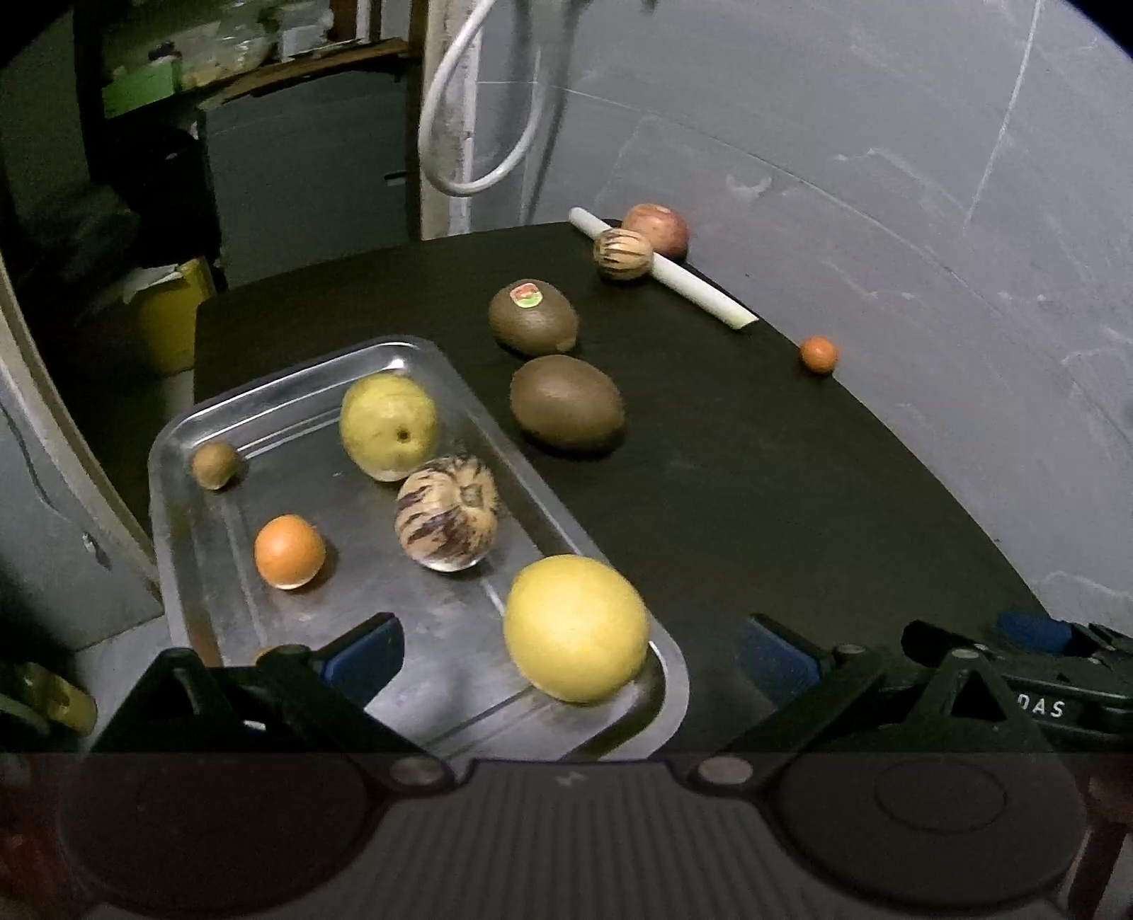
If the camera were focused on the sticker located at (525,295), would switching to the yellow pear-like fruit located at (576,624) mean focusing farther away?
no
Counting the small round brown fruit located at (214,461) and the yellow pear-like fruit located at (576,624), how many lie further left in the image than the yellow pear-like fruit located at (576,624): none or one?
one
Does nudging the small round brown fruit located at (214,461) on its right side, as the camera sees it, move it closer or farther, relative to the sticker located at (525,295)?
farther
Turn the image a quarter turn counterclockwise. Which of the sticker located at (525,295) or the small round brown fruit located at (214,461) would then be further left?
the sticker
